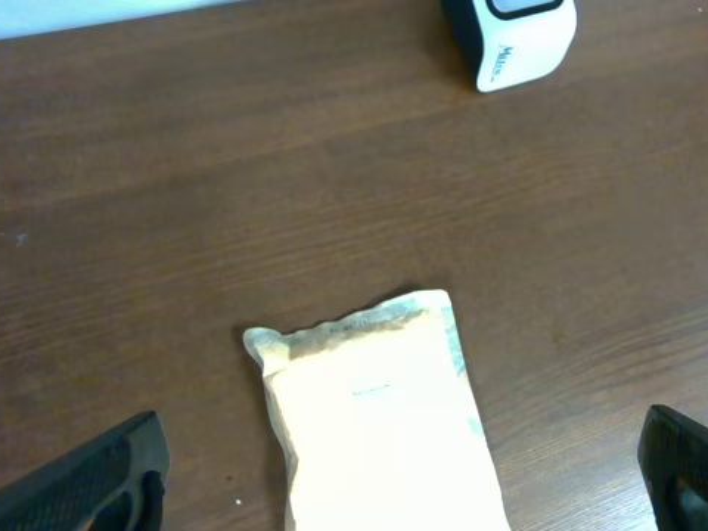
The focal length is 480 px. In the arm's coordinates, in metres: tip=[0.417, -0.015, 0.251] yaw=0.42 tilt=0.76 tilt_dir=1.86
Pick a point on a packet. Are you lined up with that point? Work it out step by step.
Packet: pixel (370, 398)
Going straight down, the gripper lands at: (357, 417)
Offset right in the picture ≈ 0.009 m
Offset up in the picture ≈ 0.012 m
Picture right, in the arm's axes = (cos(yaw), sin(yaw)) = (cos(0.42), sin(0.42)) = (0.913, 0.408)
Picture up, in the arm's axes = (-sin(yaw), cos(yaw)) = (-0.408, 0.913)
Move = offset right × picture right + offset up × picture up = 0.009 × (0.913, 0.408) + 0.012 × (-0.408, 0.913) = (0.003, 0.015) m
Target = tip + move = (0.417, -0.015) + (0.003, 0.015) = (0.420, 0.000) m
Length of the move = √(0.003² + 0.015²) = 0.015 m
Lined up (within 0.02 m)? 0.015 < 0.02, so yes
